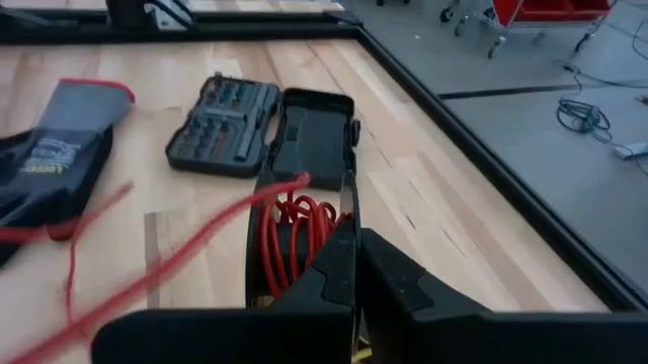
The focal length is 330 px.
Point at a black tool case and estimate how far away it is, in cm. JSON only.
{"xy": [217, 146], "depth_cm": 32.9}
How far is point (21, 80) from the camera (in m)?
0.38
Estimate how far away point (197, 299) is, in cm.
23.7
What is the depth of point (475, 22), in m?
3.02
